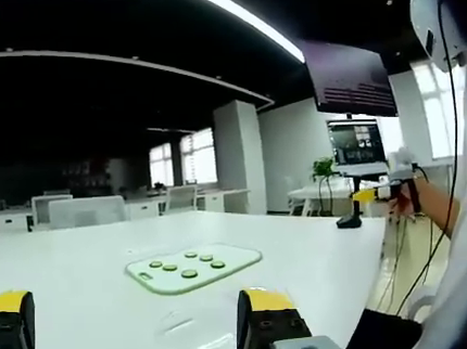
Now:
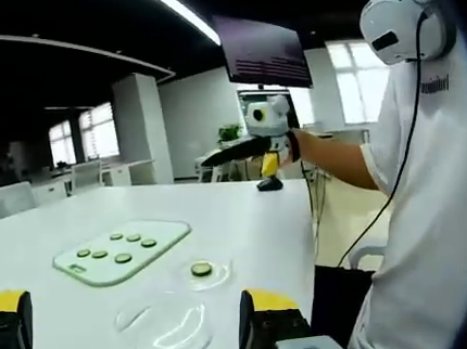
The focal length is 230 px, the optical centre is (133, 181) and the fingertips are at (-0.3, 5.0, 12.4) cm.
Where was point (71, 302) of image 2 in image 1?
[129, 302]
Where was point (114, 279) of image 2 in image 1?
[175, 289]
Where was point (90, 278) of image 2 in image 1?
[154, 285]
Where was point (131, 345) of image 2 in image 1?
out of view
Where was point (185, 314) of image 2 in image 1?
[227, 330]
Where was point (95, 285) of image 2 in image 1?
[156, 292]
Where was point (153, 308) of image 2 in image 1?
[201, 320]
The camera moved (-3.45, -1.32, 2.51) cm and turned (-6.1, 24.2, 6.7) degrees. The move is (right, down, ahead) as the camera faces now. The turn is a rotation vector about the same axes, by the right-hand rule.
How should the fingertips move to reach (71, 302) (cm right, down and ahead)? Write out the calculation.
In image 1: (129, 302)
Lens distortion: too large to triangulate
Depth ≈ 29.6 cm
Right of the camera ≈ -9.2 cm
Down from the camera ≈ 17.8 cm
Offset = (right, down, depth) - fingertips = (-9.2, 17.8, 29.6) - (-0.3, 5.0, 12.4) = (-8.9, 12.8, 17.2) cm
Between the fingers? no
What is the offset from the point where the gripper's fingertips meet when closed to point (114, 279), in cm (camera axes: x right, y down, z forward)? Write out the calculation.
In image 1: (175, 289)
Lens distortion: too large to triangulate
Depth ≈ 34.3 cm
Right of the camera ≈ -3.1 cm
Down from the camera ≈ 15.5 cm
Offset = (right, down, depth) - fingertips = (-3.1, 15.5, 34.3) - (-0.3, 5.0, 12.4) = (-2.8, 10.5, 21.9) cm
Between the fingers? no
